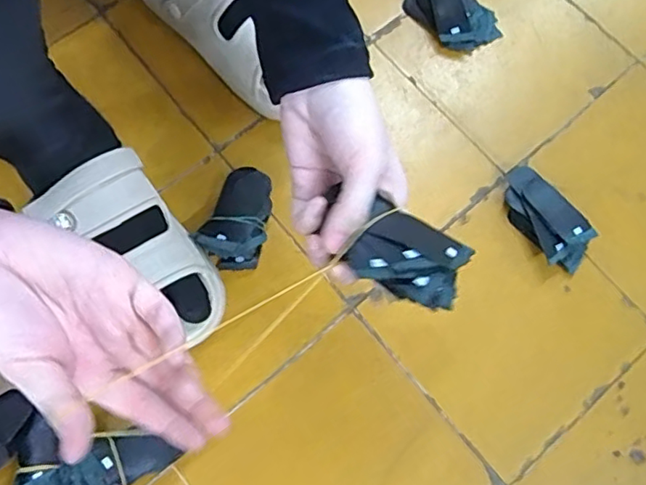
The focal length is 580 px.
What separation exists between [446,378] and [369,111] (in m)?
0.276

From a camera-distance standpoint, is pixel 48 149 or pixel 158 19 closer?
pixel 48 149

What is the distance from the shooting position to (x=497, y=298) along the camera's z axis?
0.540m

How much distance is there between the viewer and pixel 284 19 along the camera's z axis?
33.6 cm

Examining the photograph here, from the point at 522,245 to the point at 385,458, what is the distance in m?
0.231

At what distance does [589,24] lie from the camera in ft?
1.963

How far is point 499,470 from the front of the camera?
19.40 inches

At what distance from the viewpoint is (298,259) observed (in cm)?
54.4

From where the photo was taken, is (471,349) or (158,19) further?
(158,19)

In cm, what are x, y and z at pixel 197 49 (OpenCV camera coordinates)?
(-12.6, -19.3, 58.4)

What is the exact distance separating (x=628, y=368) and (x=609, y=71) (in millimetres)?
298

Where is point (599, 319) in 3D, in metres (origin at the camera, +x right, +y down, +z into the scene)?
(0.250, 0.069, 0.523)

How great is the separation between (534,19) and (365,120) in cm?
37.6

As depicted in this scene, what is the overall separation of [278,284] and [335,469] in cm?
16.7

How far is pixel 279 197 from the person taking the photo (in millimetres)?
561

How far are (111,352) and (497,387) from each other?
338 millimetres

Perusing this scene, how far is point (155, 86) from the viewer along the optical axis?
58.8 cm

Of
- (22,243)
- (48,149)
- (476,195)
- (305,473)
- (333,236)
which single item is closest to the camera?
(22,243)

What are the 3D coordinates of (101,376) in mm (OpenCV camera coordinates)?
(-119, 72, 321)

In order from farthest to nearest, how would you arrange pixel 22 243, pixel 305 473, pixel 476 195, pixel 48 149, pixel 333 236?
pixel 476 195
pixel 305 473
pixel 48 149
pixel 333 236
pixel 22 243

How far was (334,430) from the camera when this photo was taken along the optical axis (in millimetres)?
511

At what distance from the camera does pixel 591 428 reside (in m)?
0.503

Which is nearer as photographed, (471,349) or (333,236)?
(333,236)
